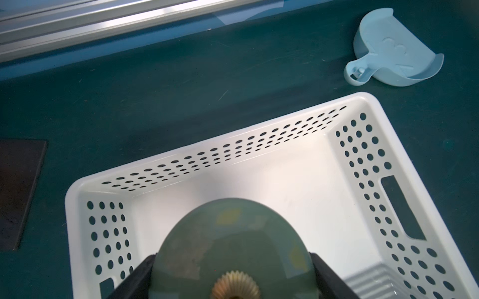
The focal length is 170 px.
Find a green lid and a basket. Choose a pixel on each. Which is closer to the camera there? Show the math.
Green lid: pixel (232, 235), depth ≈ 7.2 cm
Basket: pixel (321, 163), depth ≈ 24.9 cm
Comparison: 7.2 < 24.9
Closer: green lid
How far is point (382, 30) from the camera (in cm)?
29.3
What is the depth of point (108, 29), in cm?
24.1
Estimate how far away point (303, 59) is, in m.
0.294
